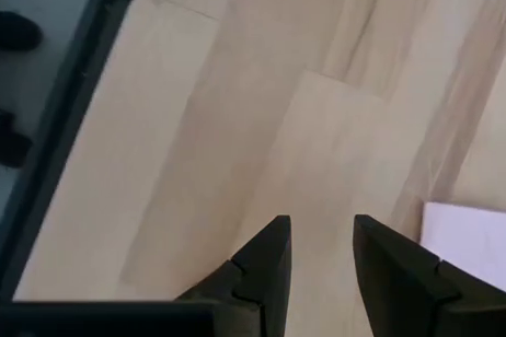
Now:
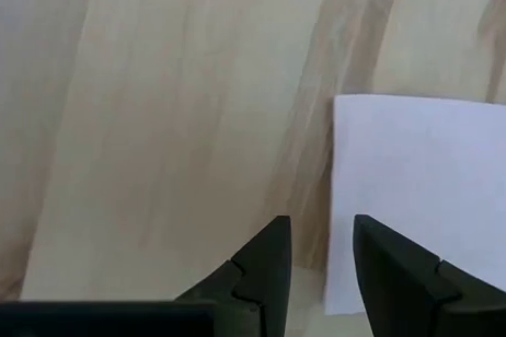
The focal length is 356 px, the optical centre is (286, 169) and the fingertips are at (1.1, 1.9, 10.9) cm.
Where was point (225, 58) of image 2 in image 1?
[356, 170]
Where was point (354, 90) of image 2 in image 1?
[438, 198]
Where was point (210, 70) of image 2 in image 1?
[346, 174]
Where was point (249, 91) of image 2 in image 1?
[368, 192]
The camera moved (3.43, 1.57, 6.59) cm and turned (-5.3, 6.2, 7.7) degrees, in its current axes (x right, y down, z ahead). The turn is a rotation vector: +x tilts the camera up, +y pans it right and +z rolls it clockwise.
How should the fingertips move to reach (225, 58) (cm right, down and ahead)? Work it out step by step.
Match in image 1: (356, 170)
Lens distortion: small
Corrected for the turn = (356, 170) rotated by (5.3, -6.2, -7.7) degrees = (314, 131)
Disparity in x = 314 - 225 = 89 px
Pixels from centre = 314 - 286 = 28 px
Depth = (focal length * move right - pixels from centre * move ahead) / disparity = (356 * 3.43 - 28 * 6.59) / 89 = (1221.08 - 184.52) / 89 = 1036.56 / 89 = 11.6 cm
Right of the camera = (x - centre x) * depth / focal length = (225 - 286) * 11.6 / 356 = -2.0 cm
Down from the camera = (y - centre y) * depth / focal length = (58 - 169) * 11.6 / 356 = -3.6 cm
From the fingertips = (right, down, depth) - fingertips = (-2.0, -3.6, 11.6) - (1.1, 1.9, 10.9) = (-3.1, -5.5, 0.7) cm
Between the fingers? no
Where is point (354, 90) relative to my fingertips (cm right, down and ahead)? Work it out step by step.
Match in image 1: (438, 198)
Lens distortion: small
Corrected for the turn = (438, 198) rotated by (5.3, -6.2, -7.7) degrees = (395, 147)
Disparity in y = 147 - 90 = 57 px
Pixels from centre = 147 - 169 = -22 px
Depth = (focal length * move down - pixels from centre * move ahead) / disparity = (356 * 1.57 - (-22) * 6.59) / 57 = (558.92 - (-144.98)) / 57 = 703.9 / 57 = 12.3 cm
Right of the camera = (x - centre x) * depth / focal length = (354 - 286) * 12.3 / 356 = 2.3 cm
Down from the camera = (y - centre y) * depth / focal length = (90 - 169) * 12.3 / 356 = -2.7 cm
From the fingertips = (right, down, depth) - fingertips = (2.3, -2.7, 12.3) - (1.1, 1.9, 10.9) = (1.2, -4.6, 1.4) cm
Between the fingers? no
